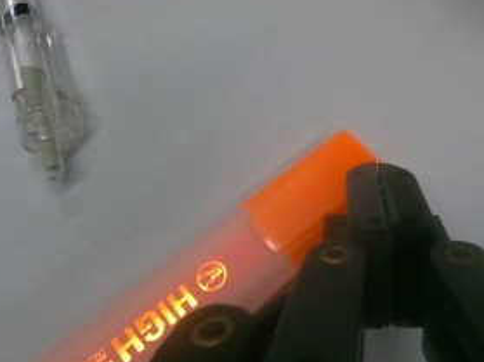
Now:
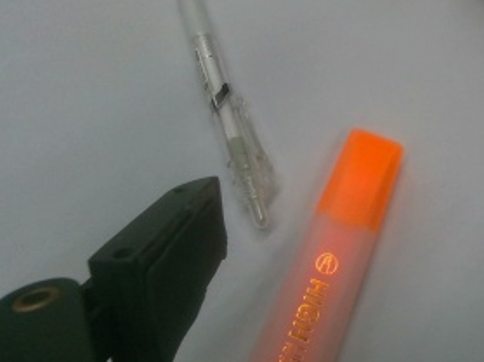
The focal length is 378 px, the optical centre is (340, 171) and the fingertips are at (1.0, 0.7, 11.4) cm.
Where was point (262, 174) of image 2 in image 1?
[64, 113]
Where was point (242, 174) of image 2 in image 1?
[29, 109]
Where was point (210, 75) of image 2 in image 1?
out of view
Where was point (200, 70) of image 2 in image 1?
out of view
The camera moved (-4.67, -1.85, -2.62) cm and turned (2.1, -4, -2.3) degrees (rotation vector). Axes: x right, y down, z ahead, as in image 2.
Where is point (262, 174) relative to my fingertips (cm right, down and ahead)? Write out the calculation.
Match in image 1: (64, 113)
Lens distortion: small
Without the rotation = (64, 113) rotated by (-2.1, 4, 2.3) degrees = (106, 120)
Parallax in x = 106 - 262 = -156 px
Pixels from centre = 106 - 340 = -234 px
Depth = (focal length * move right - pixels from centre * move ahead) / parallax = (378 * (-4.67) - (-234) * (-2.62)) / (-156) = (-1765.26 - 613.08) / (-156) = -2378.34 / (-156) = 15.2 cm
Right of the camera = (x - centre x) * depth / focal length = (262 - 340) * 15.2 / 378 = -3.1 cm
Down from the camera = (y - centre y) * depth / focal length = (174 - 171) * 15.2 / 378 = 0.1 cm
Offset = (right, down, depth) - fingertips = (-3.1, 0.1, 15.2) - (1.0, 0.7, 11.4) = (-4.1, -0.6, 3.8) cm
Between the fingers? no
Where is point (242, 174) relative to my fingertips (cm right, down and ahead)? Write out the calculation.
Match in image 1: (29, 109)
Lens distortion: small
Without the rotation = (29, 109) rotated by (-2.1, 4, 2.3) degrees = (75, 115)
Parallax in x = 75 - 242 = -167 px
Pixels from centre = 75 - 340 = -265 px
Depth = (focal length * move right - pixels from centre * move ahead) / parallax = (378 * (-4.67) - (-265) * (-2.62)) / (-167) = (-1765.26 - 694.3) / (-167) = -2459.56 / (-167) = 14.7 cm
Right of the camera = (x - centre x) * depth / focal length = (242 - 340) * 14.7 / 378 = -3.8 cm
Down from the camera = (y - centre y) * depth / focal length = (174 - 171) * 14.7 / 378 = 0.1 cm
Offset = (right, down, depth) - fingertips = (-3.8, 0.1, 14.7) - (1.0, 0.7, 11.4) = (-4.8, -0.6, 3.3) cm
Between the fingers? no
